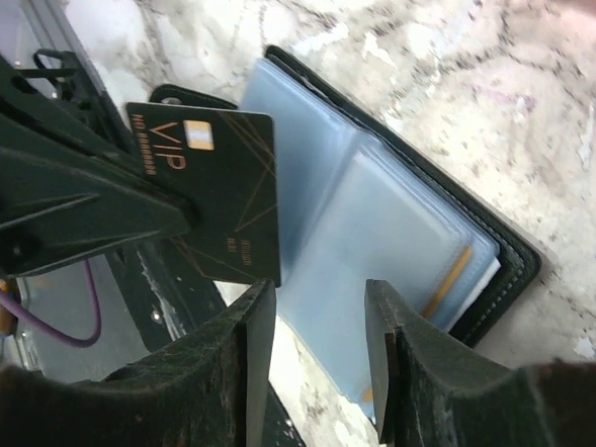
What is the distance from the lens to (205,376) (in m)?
0.073

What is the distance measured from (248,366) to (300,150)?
0.112 metres

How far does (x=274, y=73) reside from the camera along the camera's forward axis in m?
0.197

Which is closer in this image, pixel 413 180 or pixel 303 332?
pixel 413 180

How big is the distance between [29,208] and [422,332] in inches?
6.30

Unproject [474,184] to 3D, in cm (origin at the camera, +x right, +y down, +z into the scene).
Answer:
(6.0, -1.3, 14.5)

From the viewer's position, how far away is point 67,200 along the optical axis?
17.7cm

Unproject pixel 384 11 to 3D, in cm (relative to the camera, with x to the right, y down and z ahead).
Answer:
(3.3, -8.2, 16.8)

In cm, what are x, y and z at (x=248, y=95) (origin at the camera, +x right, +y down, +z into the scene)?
(-2.3, -5.9, 20.8)

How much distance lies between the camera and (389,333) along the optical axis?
0.095 meters

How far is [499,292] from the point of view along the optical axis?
13.4 cm

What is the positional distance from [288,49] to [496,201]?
126mm

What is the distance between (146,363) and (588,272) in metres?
0.119

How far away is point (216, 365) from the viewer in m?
0.080

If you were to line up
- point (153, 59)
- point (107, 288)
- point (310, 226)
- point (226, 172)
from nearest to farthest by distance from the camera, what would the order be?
point (226, 172) < point (310, 226) < point (153, 59) < point (107, 288)

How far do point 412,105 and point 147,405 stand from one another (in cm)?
14.2

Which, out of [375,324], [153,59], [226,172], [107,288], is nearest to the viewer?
[375,324]

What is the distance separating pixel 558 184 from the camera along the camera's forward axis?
12.5 cm

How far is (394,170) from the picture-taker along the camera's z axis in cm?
15.9

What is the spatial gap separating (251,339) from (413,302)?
7.3 centimetres

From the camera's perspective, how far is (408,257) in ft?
0.510

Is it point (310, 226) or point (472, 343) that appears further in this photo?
point (310, 226)

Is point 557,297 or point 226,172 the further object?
point 226,172
